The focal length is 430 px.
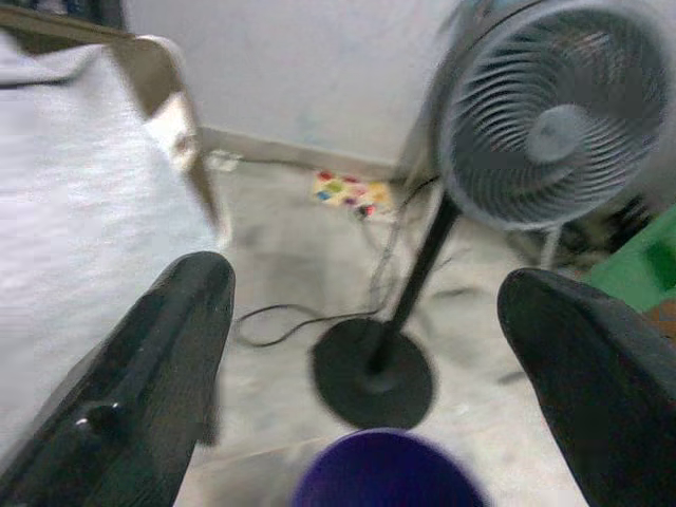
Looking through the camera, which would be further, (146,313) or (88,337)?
(88,337)

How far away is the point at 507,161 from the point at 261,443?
678 millimetres

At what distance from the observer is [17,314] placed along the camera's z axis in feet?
0.491

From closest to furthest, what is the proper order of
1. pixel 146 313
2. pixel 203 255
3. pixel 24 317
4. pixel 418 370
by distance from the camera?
pixel 146 313 < pixel 203 255 < pixel 24 317 < pixel 418 370

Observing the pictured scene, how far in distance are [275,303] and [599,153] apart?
77.0 cm

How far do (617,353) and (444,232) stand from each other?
640mm

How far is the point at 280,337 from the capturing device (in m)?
1.000

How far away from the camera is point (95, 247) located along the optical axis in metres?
0.175

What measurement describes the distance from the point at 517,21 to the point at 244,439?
80.2 cm

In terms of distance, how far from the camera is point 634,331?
6.9 centimetres

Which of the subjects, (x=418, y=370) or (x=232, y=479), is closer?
(x=232, y=479)

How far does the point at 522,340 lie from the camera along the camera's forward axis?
0.311ft

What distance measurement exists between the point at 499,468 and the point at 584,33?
821 mm

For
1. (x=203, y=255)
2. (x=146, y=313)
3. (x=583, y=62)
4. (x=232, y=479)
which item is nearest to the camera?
(x=146, y=313)

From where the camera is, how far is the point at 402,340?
1049 mm

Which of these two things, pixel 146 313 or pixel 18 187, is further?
pixel 18 187

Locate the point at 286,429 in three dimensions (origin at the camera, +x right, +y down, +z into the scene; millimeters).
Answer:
(-107, 347, 862)

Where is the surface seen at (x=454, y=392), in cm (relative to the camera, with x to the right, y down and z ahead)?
(26.5, 31.8, 100.2)

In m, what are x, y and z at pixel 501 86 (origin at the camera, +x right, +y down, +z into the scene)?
(0.167, -0.176, 0.446)

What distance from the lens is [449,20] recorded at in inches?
48.67

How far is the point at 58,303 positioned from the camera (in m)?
0.160

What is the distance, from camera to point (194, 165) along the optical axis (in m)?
0.380

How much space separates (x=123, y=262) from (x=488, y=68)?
39.9 cm
